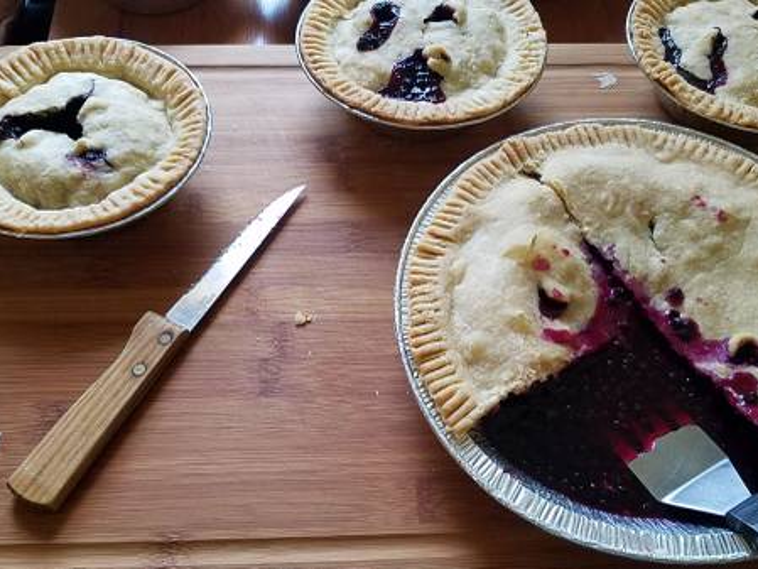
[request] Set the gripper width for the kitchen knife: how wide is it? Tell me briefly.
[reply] It measures about 1.9 cm.
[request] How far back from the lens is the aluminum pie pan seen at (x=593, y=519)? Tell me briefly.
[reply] 52.4 cm from the camera.
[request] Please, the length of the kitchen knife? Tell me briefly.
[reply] It's about 19.7 cm long.
